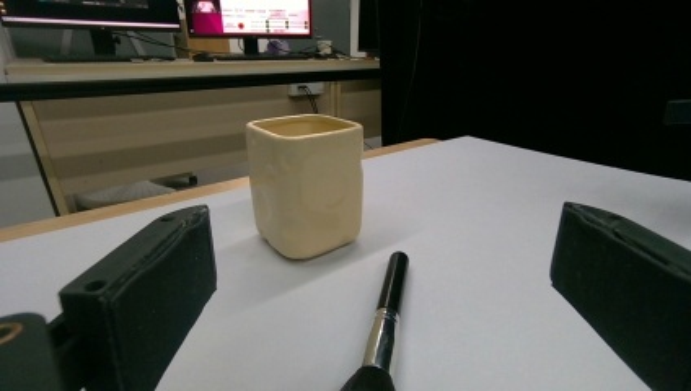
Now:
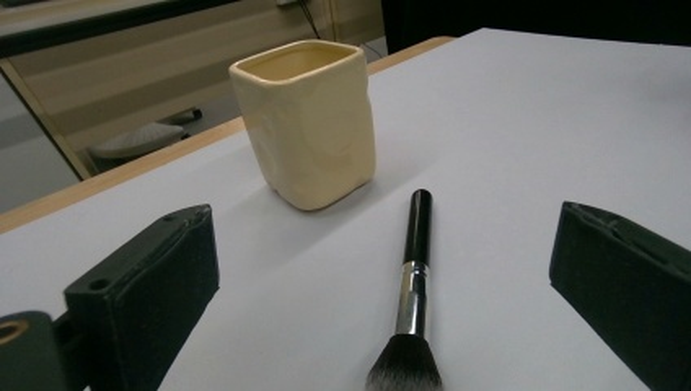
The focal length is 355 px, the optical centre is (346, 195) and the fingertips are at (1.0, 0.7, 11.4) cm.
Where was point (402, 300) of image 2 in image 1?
[371, 340]
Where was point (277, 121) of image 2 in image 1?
[281, 171]
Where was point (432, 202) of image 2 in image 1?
[408, 263]
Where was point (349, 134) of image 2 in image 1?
[341, 193]
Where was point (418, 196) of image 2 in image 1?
[395, 257]
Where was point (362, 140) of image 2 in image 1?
[351, 202]
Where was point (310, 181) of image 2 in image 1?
[299, 229]
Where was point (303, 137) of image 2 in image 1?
[301, 188]
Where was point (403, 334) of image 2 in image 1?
[369, 367]
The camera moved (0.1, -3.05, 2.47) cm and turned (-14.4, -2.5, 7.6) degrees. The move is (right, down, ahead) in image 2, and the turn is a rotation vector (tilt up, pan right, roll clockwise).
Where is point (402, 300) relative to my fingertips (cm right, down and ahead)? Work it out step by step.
In image 1: (371, 340)
Lens distortion: small
With the camera's turn undone = (371, 340) rotated by (14.4, 2.5, -7.6) degrees = (397, 239)
Disparity in y = 239 − 300 = -61 px
Pixels from centre = 239 − 195 = 44 px
Depth = (focal length × move down − pixels from centre × move ahead) / disparity = (355 × (-3.05) − 44 × 2.47) / (-61) = (-1082.75 − 108.68) / (-61) = -1191.43 / (-61) = 19.5 cm
Right of the camera = (x − centre x) × depth / focal length = (402 − 346) × 19.5 / 355 = 3.1 cm
Down from the camera = (y − centre y) × depth / focal length = (300 − 195) × 19.5 / 355 = 5.8 cm
Offset = (right, down, depth) − fingertips = (3.1, 5.8, 19.5) − (1.0, 0.7, 11.4) = (2.1, 5.1, 8.1) cm
Between the fingers? no
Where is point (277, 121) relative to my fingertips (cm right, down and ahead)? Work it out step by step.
In image 1: (281, 171)
Lens distortion: small
With the camera's turn undone = (281, 171) rotated by (14.4, 2.5, -7.6) degrees = (285, 87)
Disparity in y = 87 − 121 = -34 px
Pixels from centre = 87 − 195 = -108 px
Depth = (focal length × move down − pixels from centre × move ahead) / disparity = (355 × (-3.05) − (-108) × 2.47) / (-34) = (-1082.75 − (-266.76)) / (-34) = -815.99 / (-34) = 24.0 cm
Right of the camera = (x − centre x) × depth / focal length = (277 − 346) × 24.0 / 355 = -4.7 cm
Down from the camera = (y − centre y) × depth / focal length = (121 − 195) × 24.0 / 355 = -5.0 cm
Offset = (right, down, depth) − fingertips = (-4.7, -5.0, 24.0) − (1.0, 0.7, 11.4) = (-5.7, -5.7, 12.6) cm
Between the fingers? no
